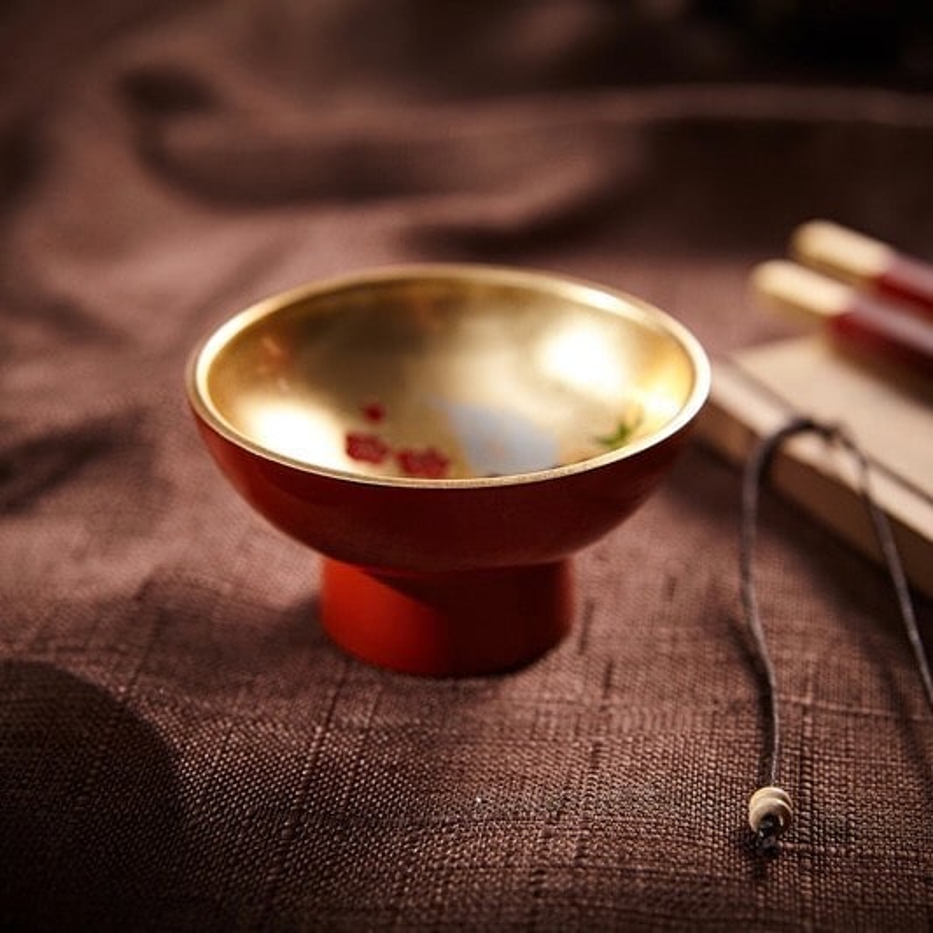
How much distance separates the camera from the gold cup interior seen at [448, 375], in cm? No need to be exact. Approximately 29 cm.
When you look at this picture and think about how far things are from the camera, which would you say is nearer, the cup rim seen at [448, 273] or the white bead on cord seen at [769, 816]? The white bead on cord.
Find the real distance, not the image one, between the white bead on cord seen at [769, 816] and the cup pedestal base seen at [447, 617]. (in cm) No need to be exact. Approximately 5 cm.
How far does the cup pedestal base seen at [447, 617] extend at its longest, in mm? Approximately 33 mm.
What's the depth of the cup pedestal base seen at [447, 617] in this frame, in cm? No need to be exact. Approximately 26 cm.
